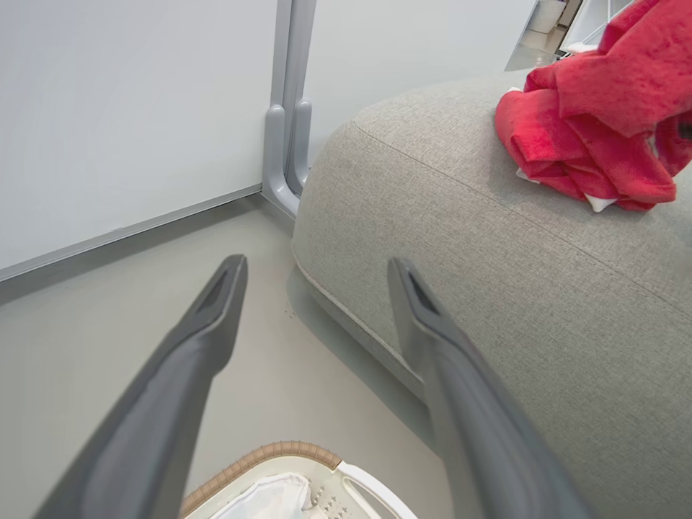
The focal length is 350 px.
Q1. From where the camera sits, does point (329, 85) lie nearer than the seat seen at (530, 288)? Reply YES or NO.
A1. NO

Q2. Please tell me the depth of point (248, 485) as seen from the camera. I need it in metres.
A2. Approximately 0.316 metres

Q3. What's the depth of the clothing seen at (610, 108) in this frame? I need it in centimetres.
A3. Approximately 27.0 centimetres

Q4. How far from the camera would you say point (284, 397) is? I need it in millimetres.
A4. Approximately 498 millimetres

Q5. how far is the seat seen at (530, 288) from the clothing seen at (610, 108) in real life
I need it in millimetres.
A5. Approximately 147 millimetres

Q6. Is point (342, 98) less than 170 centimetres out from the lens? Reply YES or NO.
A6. YES

